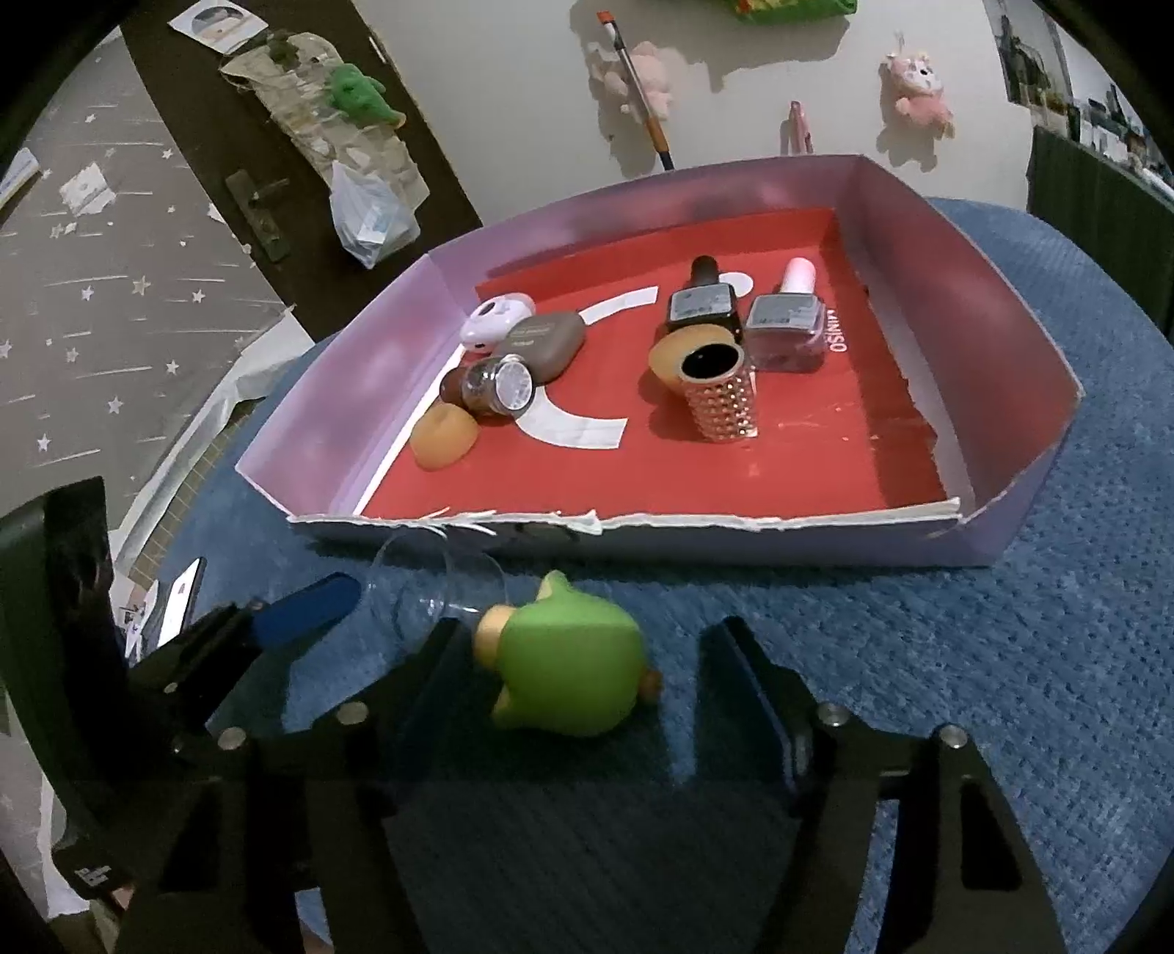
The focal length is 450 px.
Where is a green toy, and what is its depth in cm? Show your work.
Location: (569, 657)
Edges: (504, 685), (638, 625)
Size in pixels = sqrt((638 - 504)**2 + (685 - 625)**2) = 147 px
True size ~ 3.7 cm
Depth = focal length * true size / size in pixels = 450 * 3.7 / 147 = 11.3 cm
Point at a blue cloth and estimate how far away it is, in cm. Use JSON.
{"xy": [642, 839], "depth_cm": 9.5}
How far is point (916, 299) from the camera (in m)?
0.14
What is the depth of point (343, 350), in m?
0.24
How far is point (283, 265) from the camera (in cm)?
70.2
